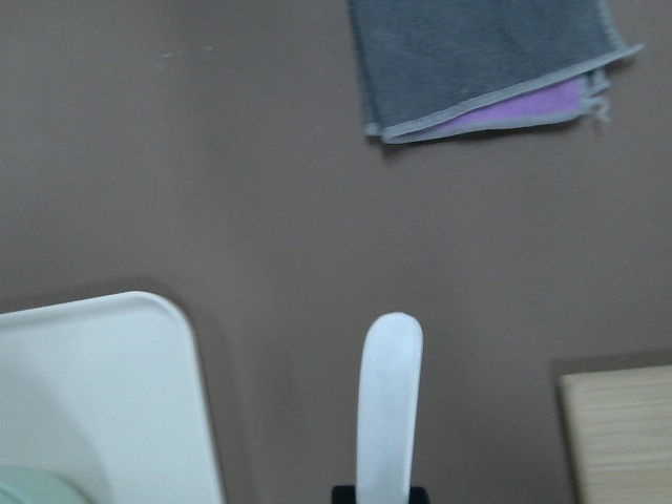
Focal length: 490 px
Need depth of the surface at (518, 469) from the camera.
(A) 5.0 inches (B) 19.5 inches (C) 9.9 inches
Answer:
(C) 9.9 inches
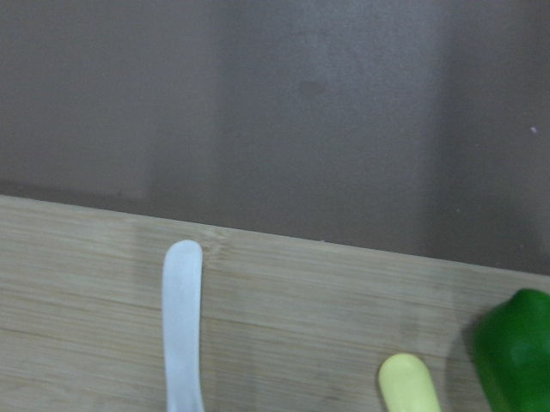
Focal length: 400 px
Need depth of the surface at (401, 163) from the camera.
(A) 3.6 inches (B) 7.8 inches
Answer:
(B) 7.8 inches
